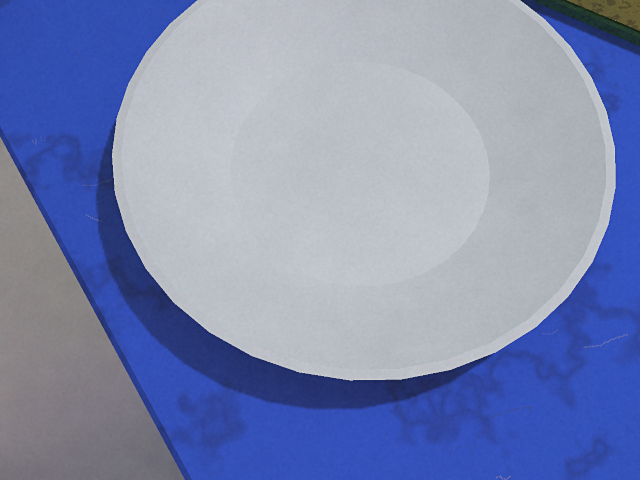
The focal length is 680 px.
Prompt: what depth is the spot at (377, 165) at
Answer in centimetres. Roughly is fine.
Response: about 24 cm

Prompt: How far back is the spot at (55, 428) relative to the spot at (393, 409), as seen by the camera, in centimetres? Roughly is fine.
Response: about 74 cm

Prompt: Please determine how far apart the spot at (365, 1) and the plate @ (364, 178) are. Answer in centimetres. Roughly is fine.
Response: about 7 cm

Prompt: How far back from the lens is the plate @ (364, 178), in centimetres? Roughly is fine.
Response: about 24 cm

Prompt: How far back from the lens is the spot at (568, 25), in centimetres? Roughly is fine.
Response: about 27 cm

Prompt: what depth is the spot at (365, 1) at
Answer in centimetres. Roughly is fine.
Response: about 26 cm

Prompt: How far does the spot at (556, 42) lie from the point of view of this shot, in centimetres? Roughly is fine.
Response: about 24 cm

